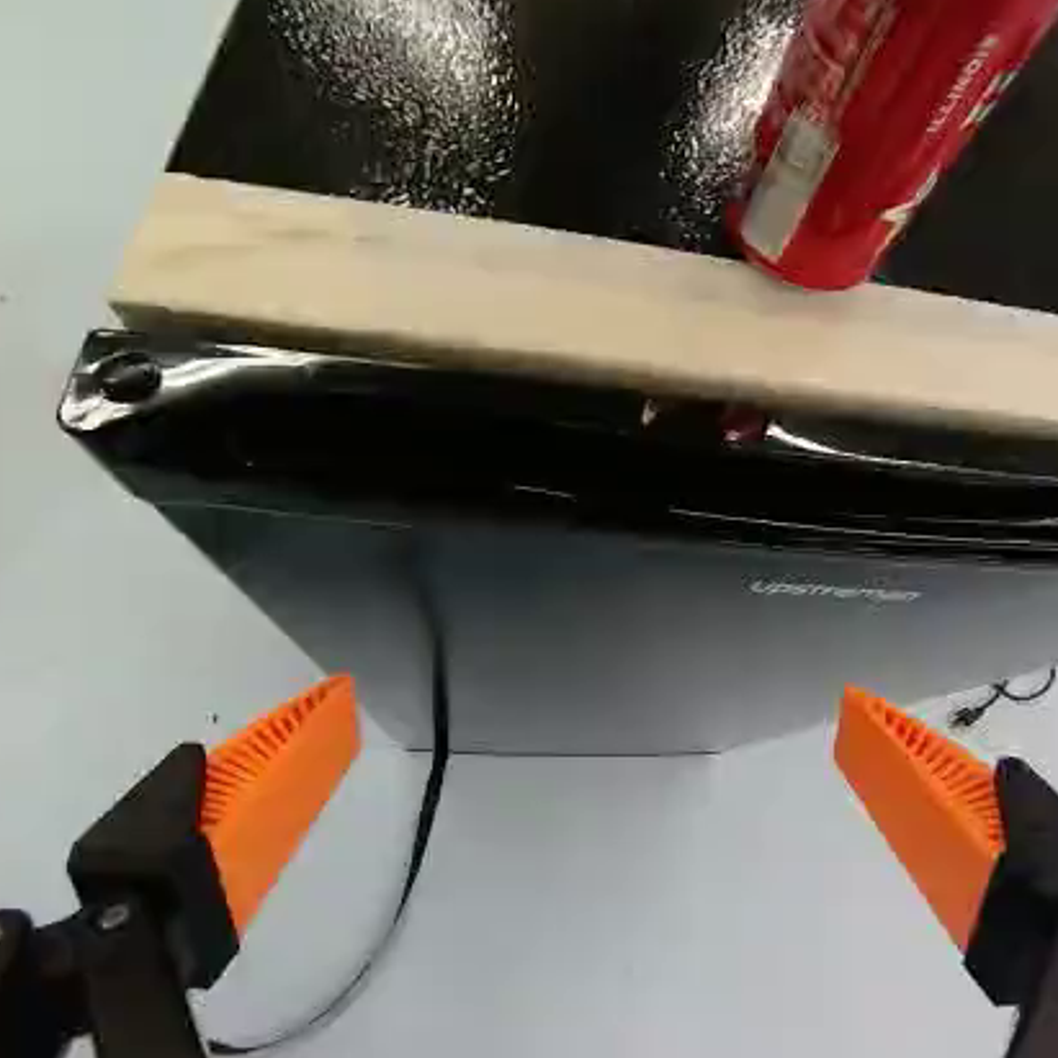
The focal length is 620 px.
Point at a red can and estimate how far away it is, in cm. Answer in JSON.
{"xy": [899, 83], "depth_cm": 14.8}
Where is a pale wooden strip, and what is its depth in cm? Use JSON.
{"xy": [655, 323], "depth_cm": 19.4}
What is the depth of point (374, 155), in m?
0.21
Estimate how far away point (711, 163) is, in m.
0.23
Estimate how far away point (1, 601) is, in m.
0.83
